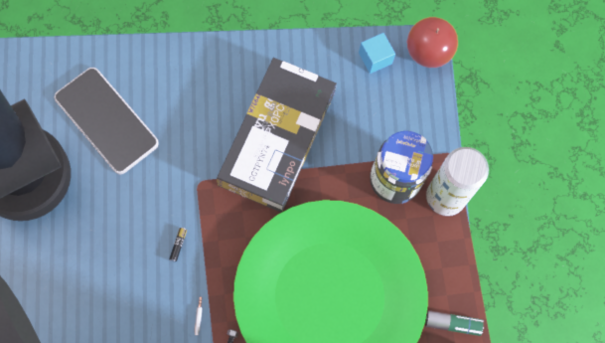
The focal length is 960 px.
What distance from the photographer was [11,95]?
129.4 centimetres

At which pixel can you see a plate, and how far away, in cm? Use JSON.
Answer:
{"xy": [331, 296], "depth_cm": 122.9}

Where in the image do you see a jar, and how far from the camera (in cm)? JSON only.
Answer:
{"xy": [401, 167], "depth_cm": 117.4}

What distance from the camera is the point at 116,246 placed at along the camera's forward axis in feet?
4.07

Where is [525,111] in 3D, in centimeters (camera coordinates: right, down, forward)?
(50.8, -13.6, 221.7)

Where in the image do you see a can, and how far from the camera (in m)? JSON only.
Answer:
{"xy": [457, 181], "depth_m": 1.146}

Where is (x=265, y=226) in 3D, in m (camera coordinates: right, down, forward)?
(-0.047, 0.070, 1.231)

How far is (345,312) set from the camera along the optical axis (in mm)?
1224

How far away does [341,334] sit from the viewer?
47.86 inches

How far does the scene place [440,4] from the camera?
7.502ft

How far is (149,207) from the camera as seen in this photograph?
1.26 m

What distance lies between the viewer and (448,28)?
1290 mm

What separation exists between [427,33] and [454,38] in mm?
38

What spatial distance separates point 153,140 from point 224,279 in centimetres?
20.9

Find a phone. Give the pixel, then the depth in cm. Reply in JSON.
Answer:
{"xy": [106, 120], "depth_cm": 128.2}

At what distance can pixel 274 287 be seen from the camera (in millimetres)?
1229
